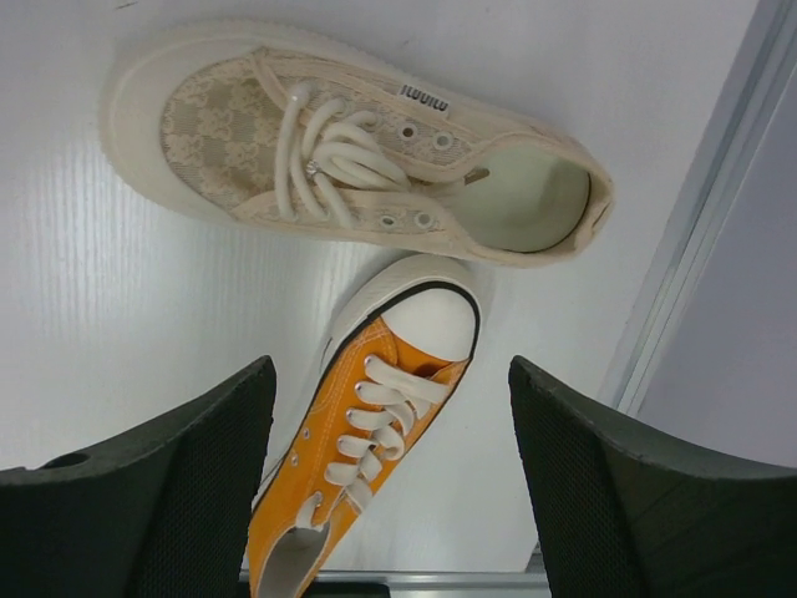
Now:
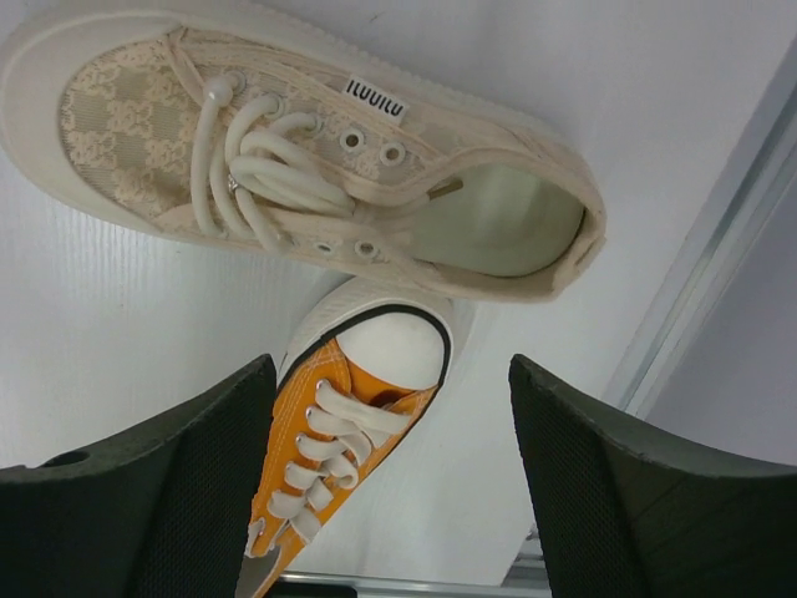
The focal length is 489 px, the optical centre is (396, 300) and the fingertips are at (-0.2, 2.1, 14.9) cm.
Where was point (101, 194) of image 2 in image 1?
[189, 188]
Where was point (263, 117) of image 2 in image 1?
[333, 117]
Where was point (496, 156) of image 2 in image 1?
[525, 139]
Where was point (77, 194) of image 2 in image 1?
[169, 190]
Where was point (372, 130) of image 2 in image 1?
[425, 123]
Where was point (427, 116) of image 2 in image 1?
[467, 111]
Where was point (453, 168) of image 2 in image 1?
[494, 149]
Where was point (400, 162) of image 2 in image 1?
[450, 146]
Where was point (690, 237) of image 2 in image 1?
[671, 220]
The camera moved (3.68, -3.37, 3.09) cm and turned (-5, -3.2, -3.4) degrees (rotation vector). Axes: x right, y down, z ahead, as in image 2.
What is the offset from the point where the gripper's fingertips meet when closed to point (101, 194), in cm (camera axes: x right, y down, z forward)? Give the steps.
Match in image 1: (189, 188)
Lens distortion: small
Corrected for the turn = (189, 188) rotated by (5, 3.2, 3.4) degrees = (224, 134)
Shift in x = 224 - 101 = 123 px
Pixels from centre = 224 - 396 = -172 px
Depth = (focal length × move right - pixels from centre × move ahead) / shift = (489 × 3.68 - (-172) × 3.09) / 123 = (1799.52 - (-531.48)) / 123 = 2331 / 123 = 19.0 cm
Right of the camera ≈ -11.7 cm
Down from the camera ≈ -4.1 cm
From the fingertips = (right, down, depth) - fingertips = (-11.7, -4.1, 19.0) - (-0.2, 2.1, 14.9) = (-11.5, -6.2, 4.1) cm
If I closed now, would that point be between the fingertips? no
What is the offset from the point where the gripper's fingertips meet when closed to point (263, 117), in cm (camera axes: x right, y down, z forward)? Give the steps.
Match in image 1: (333, 117)
Lens distortion: small
Corrected for the turn = (333, 117) rotated by (5, 3.2, 3.4) degrees = (371, 65)
Shift in x = 371 - 263 = 108 px
Pixels from centre = 371 - 396 = -25 px
Depth = (focal length × move right - pixels from centre × move ahead) / shift = (489 × 3.68 - (-25) × 3.09) / 108 = (1799.52 - (-77.25)) / 108 = 1876.77 / 108 = 17.4 cm
Right of the camera = (x - centre x) × depth / focal length = (263 - 396) × 17.4 / 489 = -4.7 cm
Down from the camera = (y - centre y) × depth / focal length = (117 - 300) × 17.4 / 489 = -6.5 cm
From the fingertips = (right, down, depth) - fingertips = (-4.7, -6.5, 17.4) - (-0.2, 2.1, 14.9) = (-4.5, -8.6, 2.5) cm
If I closed now, would that point be between the fingertips? no
